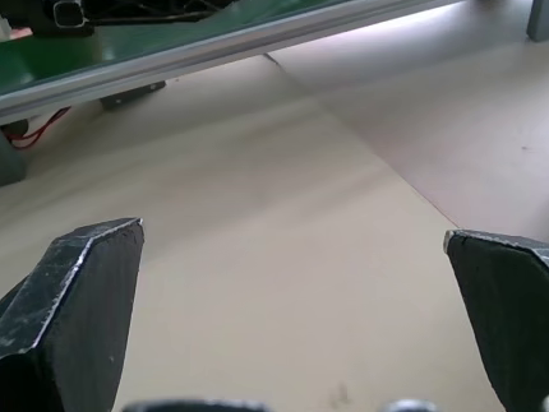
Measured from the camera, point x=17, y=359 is 6 cm away.
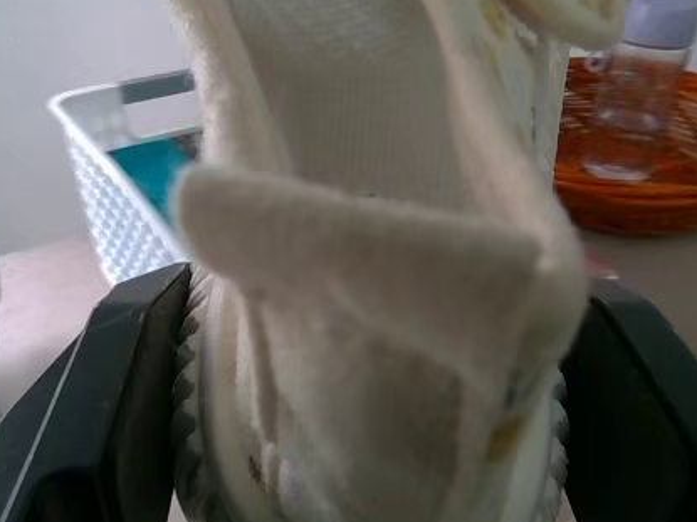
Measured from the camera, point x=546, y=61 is 10 cm away.
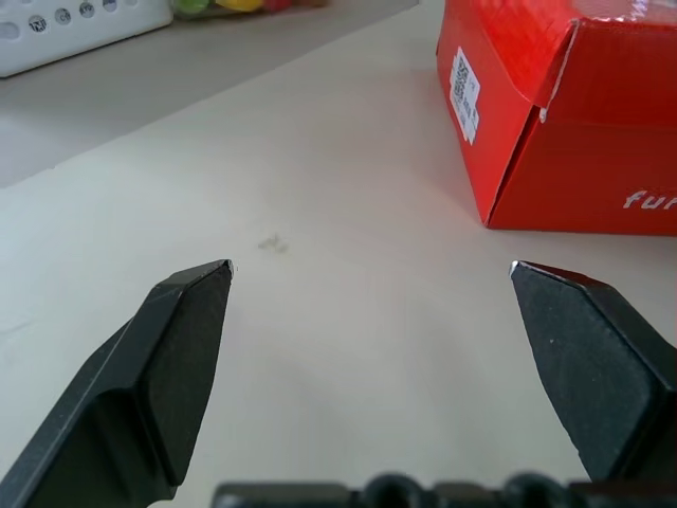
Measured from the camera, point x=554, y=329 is 8 cm away.
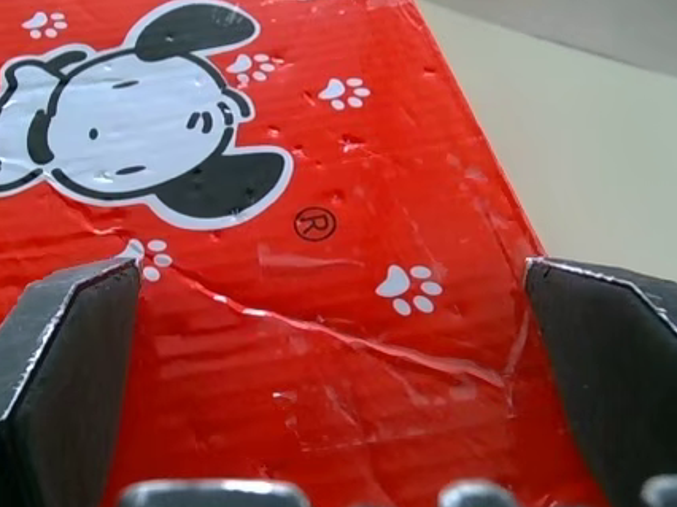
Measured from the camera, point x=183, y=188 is 12 cm away.
